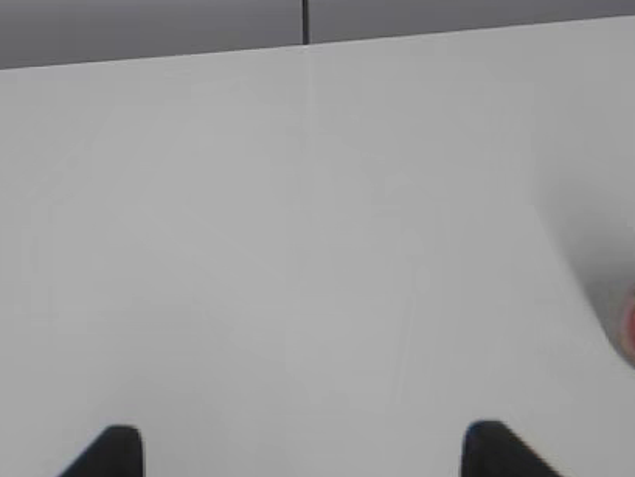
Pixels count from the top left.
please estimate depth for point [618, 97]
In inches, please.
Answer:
~26.9 inches.
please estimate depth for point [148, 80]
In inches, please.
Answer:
~28.1 inches.
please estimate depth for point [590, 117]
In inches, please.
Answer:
~26.0 inches.
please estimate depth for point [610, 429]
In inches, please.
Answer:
~17.0 inches.
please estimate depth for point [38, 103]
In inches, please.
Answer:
~27.0 inches.
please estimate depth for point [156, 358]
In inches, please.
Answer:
~18.5 inches.
